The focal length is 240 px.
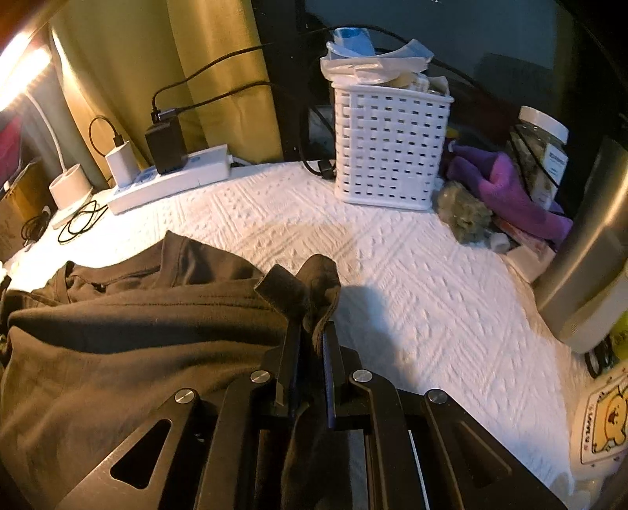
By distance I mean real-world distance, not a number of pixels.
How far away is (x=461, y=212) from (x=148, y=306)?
24.1 centimetres

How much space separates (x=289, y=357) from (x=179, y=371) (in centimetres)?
7.1

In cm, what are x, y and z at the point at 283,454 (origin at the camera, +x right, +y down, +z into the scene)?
(-1.4, 8.8, 9.1)

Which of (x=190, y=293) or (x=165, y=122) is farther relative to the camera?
(x=165, y=122)

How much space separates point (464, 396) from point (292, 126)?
0.305 metres

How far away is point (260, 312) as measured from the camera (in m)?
0.130

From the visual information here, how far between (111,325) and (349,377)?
0.482 ft

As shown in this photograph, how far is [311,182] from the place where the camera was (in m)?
0.255

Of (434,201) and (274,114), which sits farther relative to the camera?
(274,114)

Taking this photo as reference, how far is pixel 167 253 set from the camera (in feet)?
0.551

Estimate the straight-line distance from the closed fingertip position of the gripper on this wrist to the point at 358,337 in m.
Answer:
0.028

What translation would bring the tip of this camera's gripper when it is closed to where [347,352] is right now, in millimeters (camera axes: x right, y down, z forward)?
(13, -3, -35)

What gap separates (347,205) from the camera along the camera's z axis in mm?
222

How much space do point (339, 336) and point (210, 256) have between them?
0.364 feet

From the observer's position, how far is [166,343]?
0.119m

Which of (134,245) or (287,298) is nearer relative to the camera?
(287,298)

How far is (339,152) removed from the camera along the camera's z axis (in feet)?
0.627

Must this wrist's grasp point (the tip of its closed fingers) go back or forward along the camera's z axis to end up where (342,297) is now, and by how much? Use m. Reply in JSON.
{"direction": "forward", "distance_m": 0.029}

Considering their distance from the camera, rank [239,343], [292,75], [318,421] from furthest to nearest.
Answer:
[292,75] → [239,343] → [318,421]

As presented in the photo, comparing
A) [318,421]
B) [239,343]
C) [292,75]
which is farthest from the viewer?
[292,75]

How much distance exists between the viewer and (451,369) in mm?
118

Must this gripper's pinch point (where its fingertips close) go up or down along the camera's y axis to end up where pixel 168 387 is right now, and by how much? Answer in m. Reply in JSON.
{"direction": "down", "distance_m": 0.028}

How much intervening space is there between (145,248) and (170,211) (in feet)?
0.192

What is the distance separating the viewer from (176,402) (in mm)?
60

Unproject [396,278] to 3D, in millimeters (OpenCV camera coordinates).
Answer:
(59, 6, 164)

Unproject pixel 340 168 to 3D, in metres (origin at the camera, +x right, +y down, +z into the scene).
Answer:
(0.025, -0.090, 0.202)

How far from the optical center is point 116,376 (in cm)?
10.3
